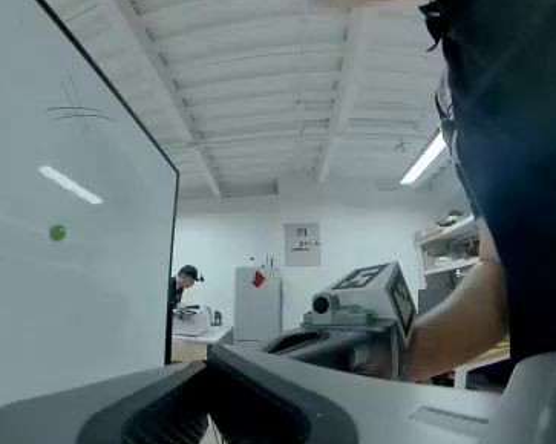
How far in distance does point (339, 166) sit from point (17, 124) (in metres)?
3.529

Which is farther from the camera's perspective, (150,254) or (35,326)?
(150,254)

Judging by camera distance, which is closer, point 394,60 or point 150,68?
point 150,68

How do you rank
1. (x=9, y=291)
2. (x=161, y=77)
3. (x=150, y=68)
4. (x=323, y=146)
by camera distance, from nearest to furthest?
(x=9, y=291) < (x=150, y=68) < (x=161, y=77) < (x=323, y=146)

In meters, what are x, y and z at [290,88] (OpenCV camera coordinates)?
(0.163, -1.239, 2.060)

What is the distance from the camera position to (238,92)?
6.591 ft

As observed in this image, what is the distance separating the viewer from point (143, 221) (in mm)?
647

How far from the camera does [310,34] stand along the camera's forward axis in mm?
1560

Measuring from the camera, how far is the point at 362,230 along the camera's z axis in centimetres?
353.0

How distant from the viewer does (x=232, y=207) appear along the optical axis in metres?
3.442

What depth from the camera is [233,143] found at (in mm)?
2649

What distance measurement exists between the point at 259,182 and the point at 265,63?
2097 mm

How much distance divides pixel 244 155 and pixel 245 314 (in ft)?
6.720

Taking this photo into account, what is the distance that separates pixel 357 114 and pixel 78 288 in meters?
2.781

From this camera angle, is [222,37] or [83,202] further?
[222,37]

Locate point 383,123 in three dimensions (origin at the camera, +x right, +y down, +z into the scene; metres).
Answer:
(1.216, -1.090, 2.553)

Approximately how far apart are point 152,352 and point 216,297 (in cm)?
248.5

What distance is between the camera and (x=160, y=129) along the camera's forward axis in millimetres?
2212

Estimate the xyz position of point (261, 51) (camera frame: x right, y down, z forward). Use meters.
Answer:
(-0.060, -1.352, 1.644)

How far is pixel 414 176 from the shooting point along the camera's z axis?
10.023 ft

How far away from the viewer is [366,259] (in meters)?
3.424

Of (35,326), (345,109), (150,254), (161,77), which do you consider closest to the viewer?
(35,326)

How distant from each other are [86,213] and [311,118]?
251.1 cm
